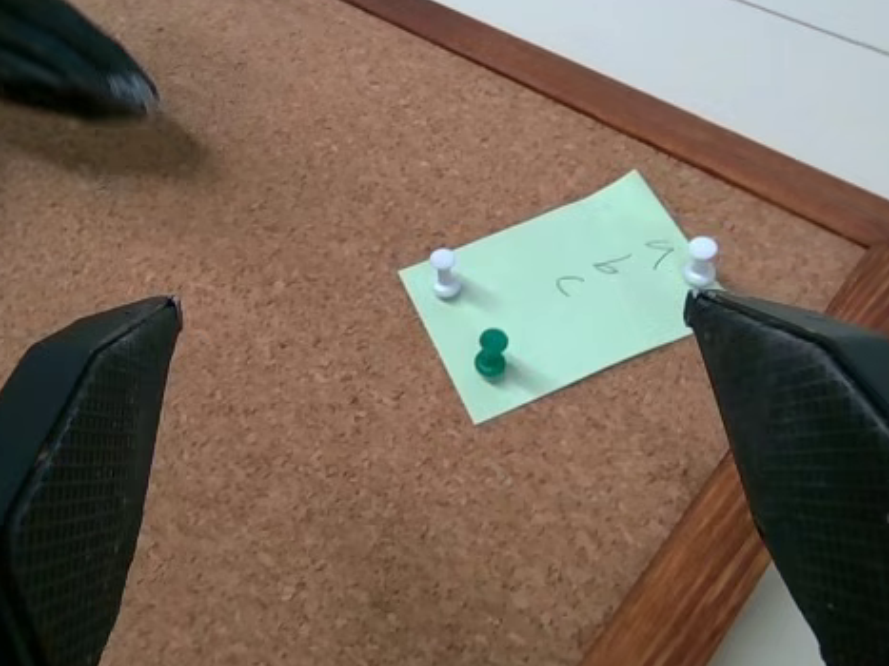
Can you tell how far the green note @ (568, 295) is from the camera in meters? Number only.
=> 0.201
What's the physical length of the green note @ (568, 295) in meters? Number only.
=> 0.077
